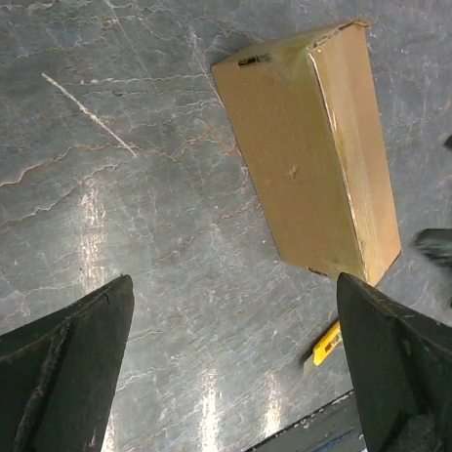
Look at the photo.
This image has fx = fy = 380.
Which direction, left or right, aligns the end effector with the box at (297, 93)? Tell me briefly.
Right, no doubt.
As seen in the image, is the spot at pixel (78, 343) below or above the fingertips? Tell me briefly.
The spot at pixel (78, 343) appears below the fingertips in the image.
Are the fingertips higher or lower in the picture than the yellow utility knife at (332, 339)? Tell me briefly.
In the picture, the fingertips appear higher than the yellow utility knife at (332, 339).
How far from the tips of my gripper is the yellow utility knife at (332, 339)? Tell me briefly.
31.0 centimeters from the fingertips.
